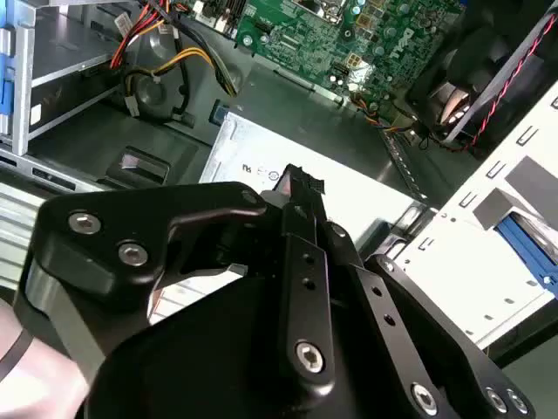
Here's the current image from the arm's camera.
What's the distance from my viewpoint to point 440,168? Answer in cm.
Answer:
25.1 cm
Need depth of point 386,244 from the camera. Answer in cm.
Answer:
23.1 cm
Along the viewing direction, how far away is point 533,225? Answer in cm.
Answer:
34.4 cm
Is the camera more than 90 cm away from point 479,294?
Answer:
no
